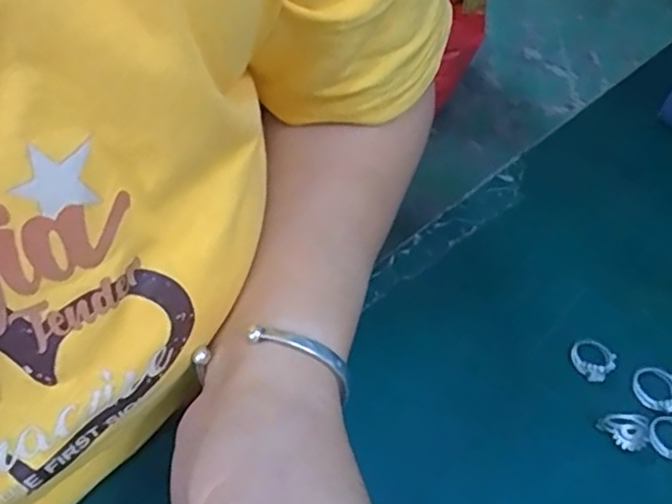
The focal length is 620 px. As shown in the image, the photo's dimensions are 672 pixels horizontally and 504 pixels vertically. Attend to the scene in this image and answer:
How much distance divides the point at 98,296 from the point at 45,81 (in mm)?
66

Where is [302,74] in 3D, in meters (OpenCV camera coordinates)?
(-0.012, -0.064, 0.220)

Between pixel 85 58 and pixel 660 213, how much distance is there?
358 mm

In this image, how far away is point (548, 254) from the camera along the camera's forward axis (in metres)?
0.355

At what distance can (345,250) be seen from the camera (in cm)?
23.6

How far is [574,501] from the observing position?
283 mm

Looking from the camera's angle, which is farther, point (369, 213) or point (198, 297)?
point (369, 213)

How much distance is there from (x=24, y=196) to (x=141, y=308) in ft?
0.177

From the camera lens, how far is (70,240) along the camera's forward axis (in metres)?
0.167

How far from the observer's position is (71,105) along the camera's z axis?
0.483ft

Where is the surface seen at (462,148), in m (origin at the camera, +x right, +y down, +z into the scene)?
(0.301, -0.248, 1.473)

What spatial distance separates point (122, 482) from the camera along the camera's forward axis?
274mm

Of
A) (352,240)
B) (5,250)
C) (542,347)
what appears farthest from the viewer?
(542,347)

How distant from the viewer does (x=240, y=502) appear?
0.527ft

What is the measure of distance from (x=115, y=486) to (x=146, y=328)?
11.6 centimetres

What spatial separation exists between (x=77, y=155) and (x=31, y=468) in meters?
0.107

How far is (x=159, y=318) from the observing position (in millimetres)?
199

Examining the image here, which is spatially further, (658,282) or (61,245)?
(658,282)

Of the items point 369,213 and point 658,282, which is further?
point 658,282

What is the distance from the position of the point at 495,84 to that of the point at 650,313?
4.455ft

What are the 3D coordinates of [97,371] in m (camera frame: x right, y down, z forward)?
(-0.075, 0.038, 0.195)

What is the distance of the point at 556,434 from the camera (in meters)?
0.300

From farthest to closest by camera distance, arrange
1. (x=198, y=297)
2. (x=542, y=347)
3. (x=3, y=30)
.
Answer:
1. (x=542, y=347)
2. (x=198, y=297)
3. (x=3, y=30)
